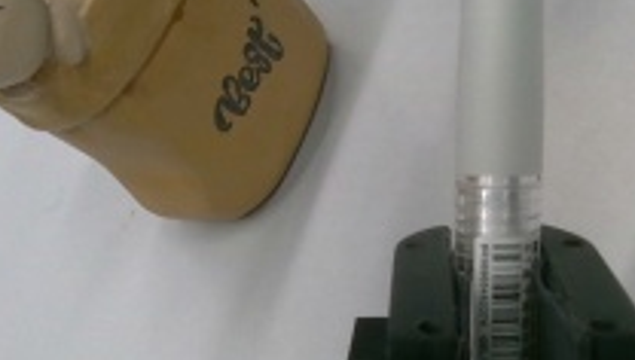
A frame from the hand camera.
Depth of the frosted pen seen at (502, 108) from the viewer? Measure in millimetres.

83 mm

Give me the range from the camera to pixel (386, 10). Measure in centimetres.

22.5 cm

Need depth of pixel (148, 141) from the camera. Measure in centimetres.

19.1 cm

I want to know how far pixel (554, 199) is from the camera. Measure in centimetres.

15.7 cm

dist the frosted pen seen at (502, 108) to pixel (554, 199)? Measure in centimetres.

8.4 cm

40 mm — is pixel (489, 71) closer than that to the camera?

no

